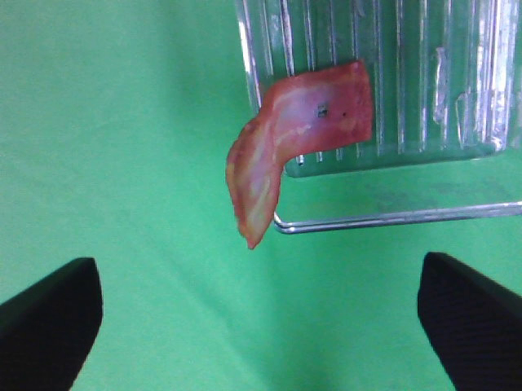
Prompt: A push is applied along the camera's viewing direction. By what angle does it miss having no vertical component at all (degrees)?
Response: 65 deg.

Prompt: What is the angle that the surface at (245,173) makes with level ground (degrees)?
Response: 71 deg.

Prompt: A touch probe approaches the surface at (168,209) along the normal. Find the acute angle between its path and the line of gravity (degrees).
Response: 0 deg.

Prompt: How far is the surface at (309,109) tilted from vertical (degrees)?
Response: 86 deg.

